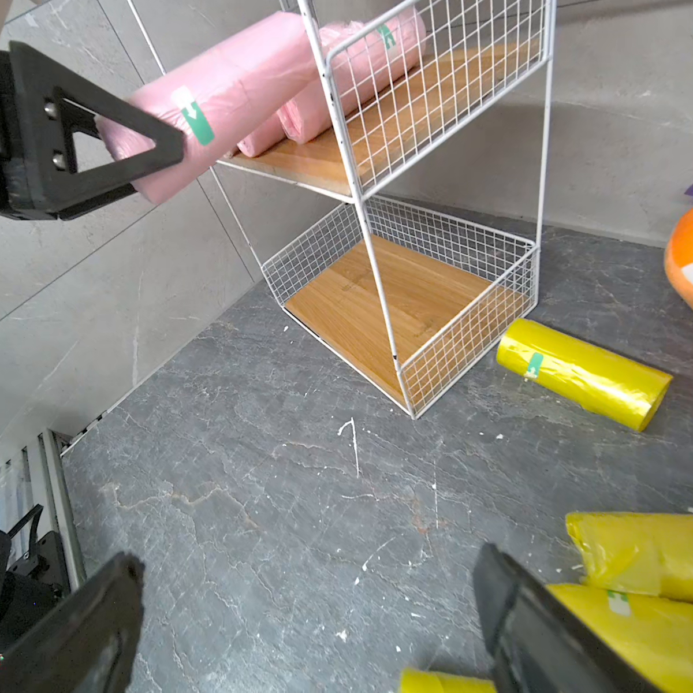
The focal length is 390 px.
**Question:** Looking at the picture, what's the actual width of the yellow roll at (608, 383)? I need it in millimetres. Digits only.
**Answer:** 48

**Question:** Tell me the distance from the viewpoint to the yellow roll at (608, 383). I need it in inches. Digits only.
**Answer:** 12.8

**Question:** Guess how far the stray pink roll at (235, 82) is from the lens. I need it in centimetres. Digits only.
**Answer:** 22.4

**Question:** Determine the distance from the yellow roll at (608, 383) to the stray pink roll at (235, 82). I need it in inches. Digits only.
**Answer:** 13.9

